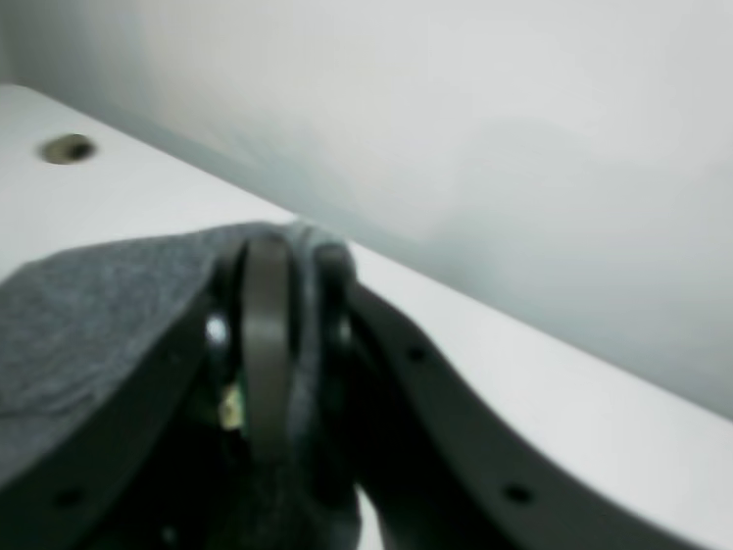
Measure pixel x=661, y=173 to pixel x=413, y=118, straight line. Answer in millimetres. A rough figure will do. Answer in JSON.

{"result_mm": 220}

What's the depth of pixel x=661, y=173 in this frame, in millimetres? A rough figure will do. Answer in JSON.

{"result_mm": 484}

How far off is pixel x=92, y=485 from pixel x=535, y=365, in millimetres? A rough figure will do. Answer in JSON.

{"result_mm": 527}

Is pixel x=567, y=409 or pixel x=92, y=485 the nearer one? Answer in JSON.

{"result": "pixel x=92, y=485"}

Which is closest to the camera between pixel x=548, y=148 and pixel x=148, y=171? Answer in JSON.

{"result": "pixel x=548, y=148"}

